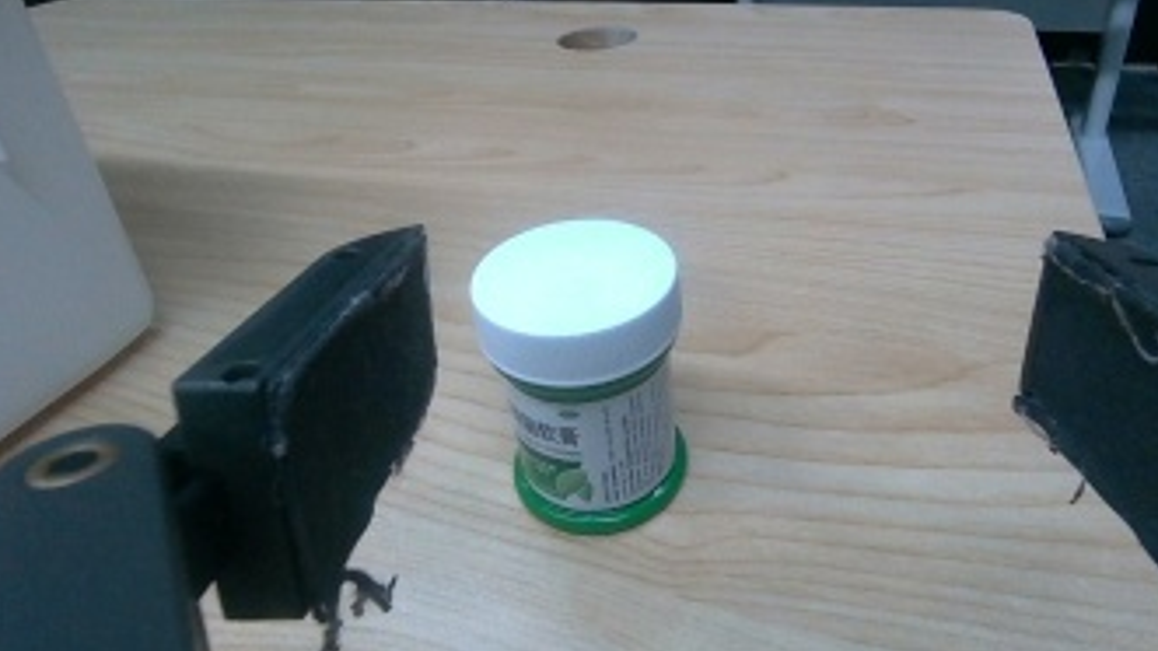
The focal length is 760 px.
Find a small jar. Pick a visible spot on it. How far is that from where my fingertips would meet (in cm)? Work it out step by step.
Where the fingertips would meet: pixel (713, 281), depth ≈ 11.2 cm
Small jar: pixel (575, 288), depth ≈ 14.3 cm
Ahead = object depth - fingertip depth = 14.3 - 11.2 = 3.1 cm
Right of the fingertips ≈ -2.3 cm
Down from the fingertips ≈ 0.3 cm
Distance = √(ahead² + right² + down²) = √(3.1² + (-2.3)² + 0.3²) = 3.9 cm
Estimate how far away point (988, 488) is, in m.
0.164
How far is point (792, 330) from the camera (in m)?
0.214
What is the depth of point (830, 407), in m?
0.187
